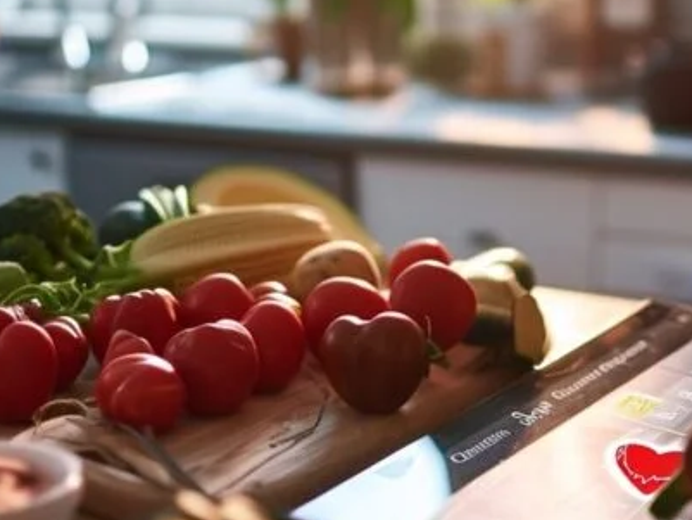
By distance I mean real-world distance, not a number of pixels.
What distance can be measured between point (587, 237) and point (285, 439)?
1.42 meters

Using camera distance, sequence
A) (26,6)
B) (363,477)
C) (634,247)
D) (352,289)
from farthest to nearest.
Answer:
(26,6)
(634,247)
(352,289)
(363,477)

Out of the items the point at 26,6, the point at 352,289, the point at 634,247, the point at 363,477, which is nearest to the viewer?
the point at 363,477

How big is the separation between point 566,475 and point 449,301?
29cm

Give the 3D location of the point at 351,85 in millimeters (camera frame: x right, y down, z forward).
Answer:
(11, -332, 3349)

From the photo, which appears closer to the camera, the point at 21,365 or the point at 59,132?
the point at 21,365

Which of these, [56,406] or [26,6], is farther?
[26,6]

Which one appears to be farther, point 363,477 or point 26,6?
point 26,6

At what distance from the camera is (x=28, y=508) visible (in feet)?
3.60

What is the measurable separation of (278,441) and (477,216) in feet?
4.81

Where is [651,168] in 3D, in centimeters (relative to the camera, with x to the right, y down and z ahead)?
(47, -14, 267)

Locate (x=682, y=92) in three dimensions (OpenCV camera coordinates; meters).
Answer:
(0.56, -0.28, 2.87)

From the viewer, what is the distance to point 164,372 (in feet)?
4.61

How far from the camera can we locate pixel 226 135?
118 inches

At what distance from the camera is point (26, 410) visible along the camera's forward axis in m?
1.44

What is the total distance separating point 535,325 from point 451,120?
1.47 m

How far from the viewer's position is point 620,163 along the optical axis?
269 cm

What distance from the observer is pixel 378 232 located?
2.91 meters

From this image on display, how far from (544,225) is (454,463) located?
4.79 feet

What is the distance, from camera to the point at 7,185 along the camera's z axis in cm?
321

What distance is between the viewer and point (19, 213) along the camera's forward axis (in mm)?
1788

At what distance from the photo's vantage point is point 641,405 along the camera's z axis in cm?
150

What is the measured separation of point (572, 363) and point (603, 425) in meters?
0.18
